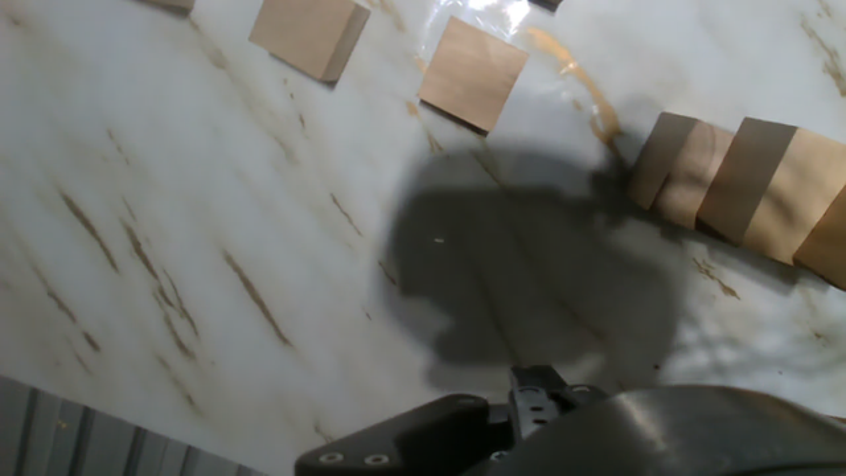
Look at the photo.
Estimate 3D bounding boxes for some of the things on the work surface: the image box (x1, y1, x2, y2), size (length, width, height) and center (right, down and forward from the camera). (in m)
1. wooden block: [627, 112, 732, 229]; [0.056, 0.032, 0.063]; [0.152, -0.045, 0.366] m

